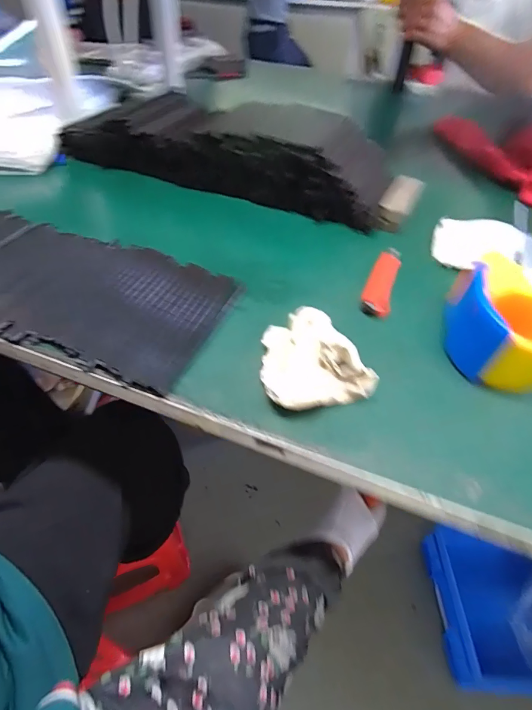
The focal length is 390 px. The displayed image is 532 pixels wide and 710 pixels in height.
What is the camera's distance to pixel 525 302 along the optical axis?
344 millimetres

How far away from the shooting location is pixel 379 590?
0.962 meters

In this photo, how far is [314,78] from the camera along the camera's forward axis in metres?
1.180

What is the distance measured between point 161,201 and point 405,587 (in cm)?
102.2

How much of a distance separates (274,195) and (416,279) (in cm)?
22.7

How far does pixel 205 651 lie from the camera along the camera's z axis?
0.802 ft

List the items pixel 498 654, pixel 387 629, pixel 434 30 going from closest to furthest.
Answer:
pixel 498 654
pixel 387 629
pixel 434 30

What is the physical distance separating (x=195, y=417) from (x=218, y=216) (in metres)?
0.357

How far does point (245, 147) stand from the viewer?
552 mm

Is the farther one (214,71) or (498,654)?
(214,71)

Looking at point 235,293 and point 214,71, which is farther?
point 214,71

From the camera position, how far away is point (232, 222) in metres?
0.542

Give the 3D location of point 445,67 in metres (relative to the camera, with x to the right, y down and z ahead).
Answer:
(0.459, -0.734, 1.102)

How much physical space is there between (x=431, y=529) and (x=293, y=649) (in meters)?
0.840

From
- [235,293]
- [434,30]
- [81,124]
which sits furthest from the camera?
[434,30]

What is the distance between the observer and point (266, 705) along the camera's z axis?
0.784 ft

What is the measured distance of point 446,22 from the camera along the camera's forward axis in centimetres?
100.7

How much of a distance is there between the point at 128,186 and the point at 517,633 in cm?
118.6

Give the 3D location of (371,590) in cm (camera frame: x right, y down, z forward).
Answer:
(27.4, 61.8, 97.3)

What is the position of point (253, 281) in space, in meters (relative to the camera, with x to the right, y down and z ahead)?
(-0.015, -0.080, 0.441)

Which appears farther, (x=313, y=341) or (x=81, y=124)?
(x=81, y=124)

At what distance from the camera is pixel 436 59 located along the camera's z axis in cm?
110.2

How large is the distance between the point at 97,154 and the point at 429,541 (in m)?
1.106
